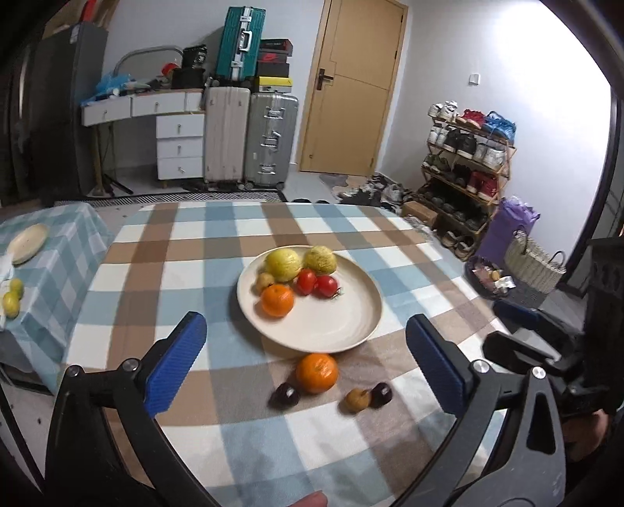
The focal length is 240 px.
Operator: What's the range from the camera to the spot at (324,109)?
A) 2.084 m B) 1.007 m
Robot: A) 2.084 m
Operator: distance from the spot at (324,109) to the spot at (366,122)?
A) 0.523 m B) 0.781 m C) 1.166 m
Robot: A) 0.523 m
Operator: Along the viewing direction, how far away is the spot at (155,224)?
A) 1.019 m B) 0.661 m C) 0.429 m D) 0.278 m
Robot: C) 0.429 m
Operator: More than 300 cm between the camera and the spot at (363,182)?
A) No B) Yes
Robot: A) No
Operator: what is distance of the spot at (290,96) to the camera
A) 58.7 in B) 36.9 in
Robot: A) 58.7 in
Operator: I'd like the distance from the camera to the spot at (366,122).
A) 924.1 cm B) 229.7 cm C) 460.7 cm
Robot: B) 229.7 cm
